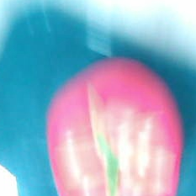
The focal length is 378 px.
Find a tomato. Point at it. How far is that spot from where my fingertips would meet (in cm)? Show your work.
Where the fingertips would meet: at (120, 154), depth ≈ 12.3 cm
Tomato: at (116, 150), depth ≈ 19.5 cm
Forward = object depth − fingertip depth = 19.5 − 12.3 = 7.2 cm
Right of the fingertips ≈ -0.2 cm
Down from the fingertips ≈ 1.5 cm
Straight-line distance = √(forward² + right² + down²) = √(7.2² + (-0.2)² + 1.5²) = 7.4 cm
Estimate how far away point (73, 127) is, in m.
0.203
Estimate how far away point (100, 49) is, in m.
0.257
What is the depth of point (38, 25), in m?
0.258
